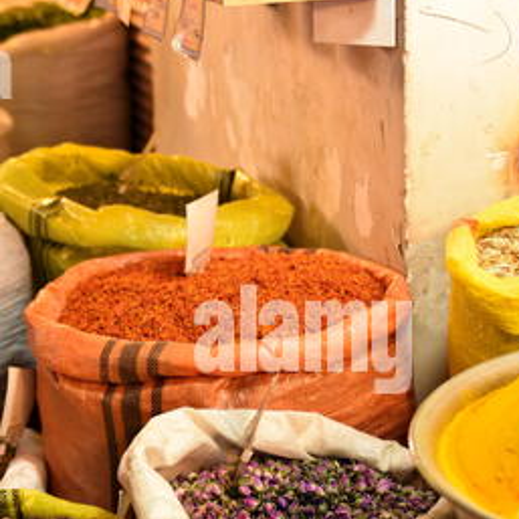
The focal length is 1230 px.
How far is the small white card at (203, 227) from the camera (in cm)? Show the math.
Edges: (202, 196), (200, 269)
Real size: about 14.5 cm
Size in the image = sqrt((202 - 200)^2 + (269 - 196)^2) = 73 px
Depth = focal length * real size / size in the image = 1230 * 14.5 / 73 = 244.3 cm
